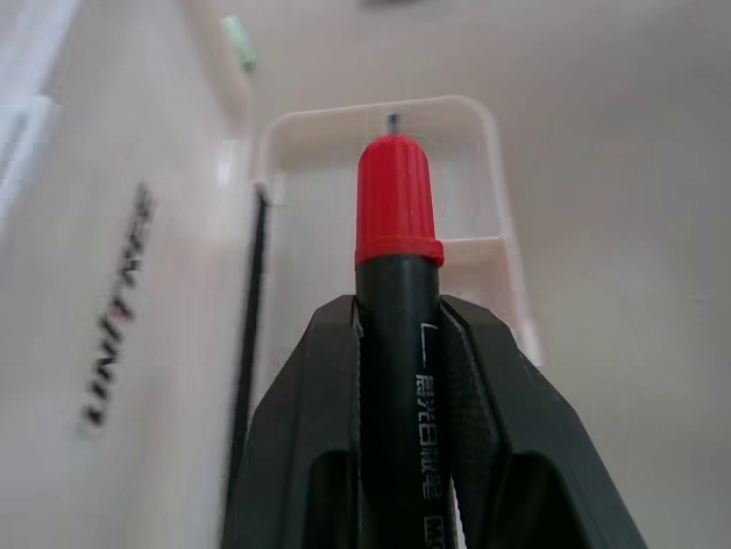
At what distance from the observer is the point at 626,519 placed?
0.053 metres

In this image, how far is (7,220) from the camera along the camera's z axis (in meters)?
0.083

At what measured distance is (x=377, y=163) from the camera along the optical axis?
0.107m

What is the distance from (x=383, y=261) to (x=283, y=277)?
0.289 ft

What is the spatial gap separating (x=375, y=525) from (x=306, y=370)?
0.095ft

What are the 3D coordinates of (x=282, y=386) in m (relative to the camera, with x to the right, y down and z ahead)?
(-0.012, 0.016, 0.067)

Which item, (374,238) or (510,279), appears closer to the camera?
(374,238)

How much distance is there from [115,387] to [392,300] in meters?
0.078

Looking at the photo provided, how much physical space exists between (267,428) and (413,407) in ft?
0.092

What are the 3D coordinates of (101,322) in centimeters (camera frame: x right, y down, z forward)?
(-6.4, 1.2, 11.1)

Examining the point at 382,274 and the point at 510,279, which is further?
the point at 510,279

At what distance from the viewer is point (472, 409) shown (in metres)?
0.067

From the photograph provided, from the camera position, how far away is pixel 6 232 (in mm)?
83

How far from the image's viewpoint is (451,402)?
0.079m

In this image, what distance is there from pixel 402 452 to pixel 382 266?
0.035 meters

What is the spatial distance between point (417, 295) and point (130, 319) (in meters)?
0.081

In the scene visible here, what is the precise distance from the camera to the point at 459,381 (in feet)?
0.243

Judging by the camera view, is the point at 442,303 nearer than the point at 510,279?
Yes

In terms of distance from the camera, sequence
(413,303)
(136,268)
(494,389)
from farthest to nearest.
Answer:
(136,268), (413,303), (494,389)

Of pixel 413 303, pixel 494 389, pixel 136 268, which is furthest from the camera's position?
pixel 136 268

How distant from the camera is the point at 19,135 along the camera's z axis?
0.085 m

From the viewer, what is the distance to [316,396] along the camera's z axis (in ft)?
0.207

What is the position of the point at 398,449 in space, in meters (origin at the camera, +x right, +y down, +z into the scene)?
(0.006, 0.029, 0.076)
